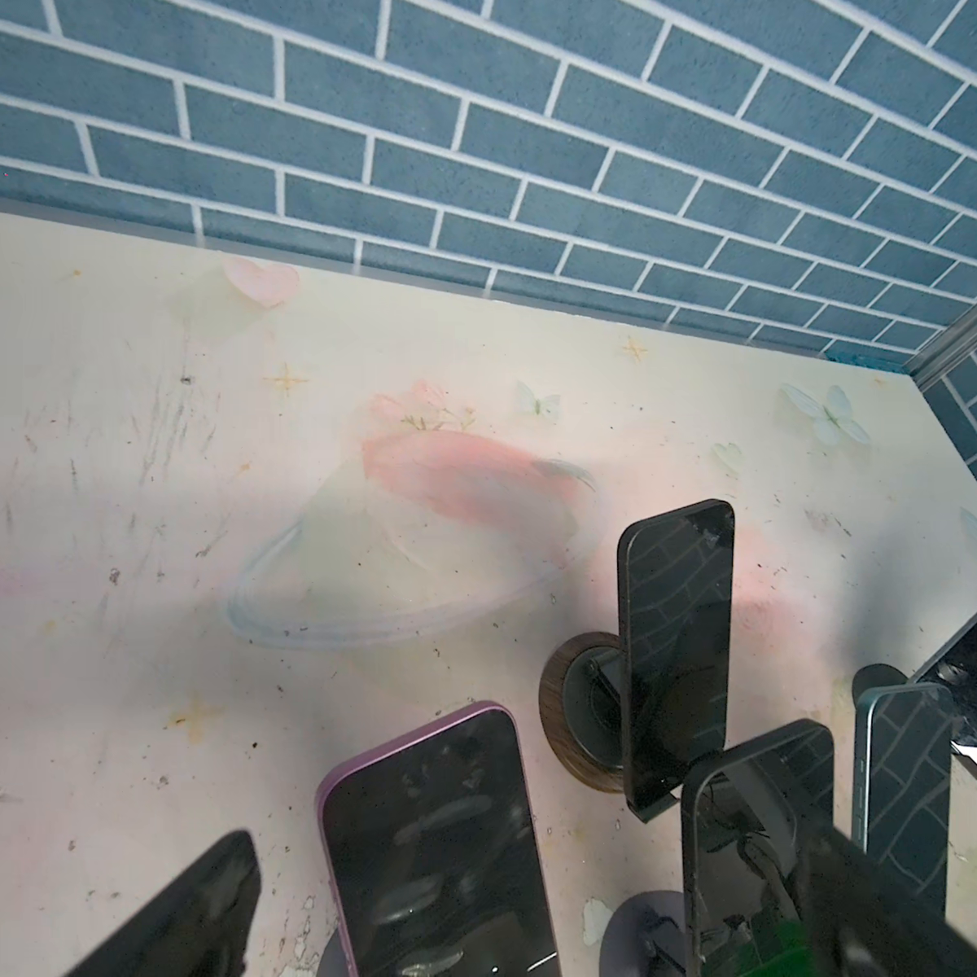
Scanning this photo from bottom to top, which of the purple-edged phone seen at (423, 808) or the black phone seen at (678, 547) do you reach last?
The black phone

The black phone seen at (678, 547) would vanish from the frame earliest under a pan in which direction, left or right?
Left

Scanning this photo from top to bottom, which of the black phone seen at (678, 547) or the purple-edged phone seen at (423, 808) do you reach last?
The purple-edged phone

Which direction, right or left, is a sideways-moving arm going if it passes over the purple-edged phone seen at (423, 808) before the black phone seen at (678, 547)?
Right

